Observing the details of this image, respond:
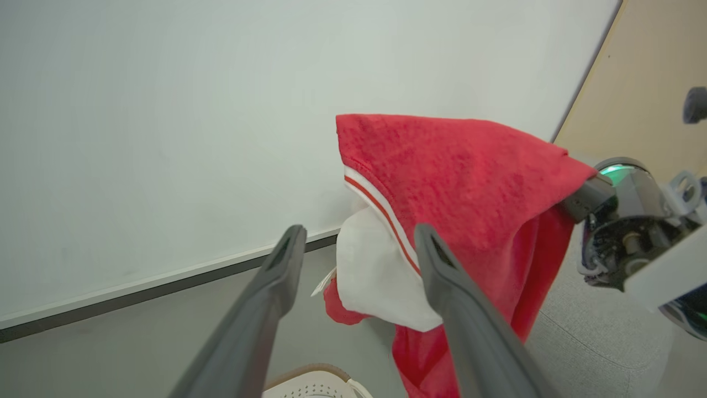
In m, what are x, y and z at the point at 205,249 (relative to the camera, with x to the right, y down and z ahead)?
(-0.382, 0.100, 0.689)

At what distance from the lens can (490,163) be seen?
17.0 cm

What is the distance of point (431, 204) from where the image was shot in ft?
0.590

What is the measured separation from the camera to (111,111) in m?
0.453

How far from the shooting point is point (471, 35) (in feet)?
2.656

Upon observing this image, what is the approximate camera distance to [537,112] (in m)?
1.275

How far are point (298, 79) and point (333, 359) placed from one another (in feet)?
2.106

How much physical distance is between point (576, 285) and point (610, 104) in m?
1.234

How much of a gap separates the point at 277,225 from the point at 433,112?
61.9cm

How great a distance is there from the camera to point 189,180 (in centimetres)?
58.5

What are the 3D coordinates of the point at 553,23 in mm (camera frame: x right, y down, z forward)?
(766, -721, 993)

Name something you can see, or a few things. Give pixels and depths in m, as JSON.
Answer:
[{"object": "garment", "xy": [469, 171], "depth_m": 0.173}]

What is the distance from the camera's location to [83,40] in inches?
15.30

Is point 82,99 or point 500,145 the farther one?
point 82,99

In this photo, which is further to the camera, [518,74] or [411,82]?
[518,74]

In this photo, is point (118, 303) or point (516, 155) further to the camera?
point (118, 303)

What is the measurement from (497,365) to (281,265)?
0.207 ft

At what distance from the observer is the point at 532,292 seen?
18.7cm
